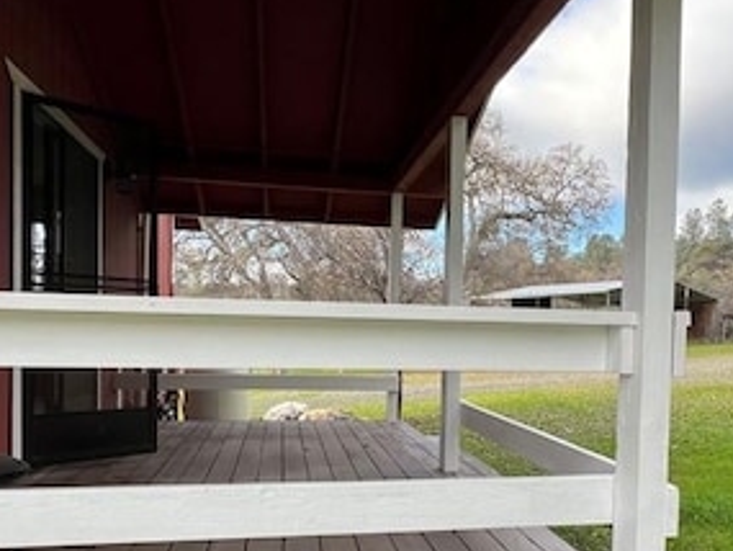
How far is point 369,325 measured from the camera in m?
1.81

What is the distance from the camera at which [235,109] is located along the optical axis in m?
5.10

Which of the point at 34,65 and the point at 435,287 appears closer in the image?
the point at 34,65

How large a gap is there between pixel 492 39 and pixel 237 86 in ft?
7.19

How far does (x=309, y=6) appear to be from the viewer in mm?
4031

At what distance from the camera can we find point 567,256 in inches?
872

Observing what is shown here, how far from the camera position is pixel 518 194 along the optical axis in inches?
772

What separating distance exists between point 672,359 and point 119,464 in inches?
135

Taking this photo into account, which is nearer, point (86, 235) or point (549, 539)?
point (549, 539)

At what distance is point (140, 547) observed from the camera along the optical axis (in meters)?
2.73

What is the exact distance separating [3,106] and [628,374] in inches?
123

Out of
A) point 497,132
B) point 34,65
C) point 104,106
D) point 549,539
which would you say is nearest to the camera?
point 549,539

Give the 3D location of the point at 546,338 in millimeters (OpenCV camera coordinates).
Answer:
(518, 186, 1907)

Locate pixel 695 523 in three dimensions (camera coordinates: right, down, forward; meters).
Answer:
(2.10, 1.58, 4.05)

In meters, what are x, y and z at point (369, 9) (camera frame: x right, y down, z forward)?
(0.04, -1.44, 4.00)

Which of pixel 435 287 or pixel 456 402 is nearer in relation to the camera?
pixel 456 402

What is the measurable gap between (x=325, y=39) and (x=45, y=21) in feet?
4.96

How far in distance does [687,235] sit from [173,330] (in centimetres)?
4155

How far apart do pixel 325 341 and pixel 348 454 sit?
2.98 m

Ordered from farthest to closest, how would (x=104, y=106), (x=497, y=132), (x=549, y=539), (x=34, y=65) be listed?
(x=497, y=132)
(x=104, y=106)
(x=34, y=65)
(x=549, y=539)

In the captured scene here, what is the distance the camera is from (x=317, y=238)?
18.8m

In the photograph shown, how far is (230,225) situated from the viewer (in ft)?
63.6

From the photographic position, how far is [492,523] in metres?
1.79
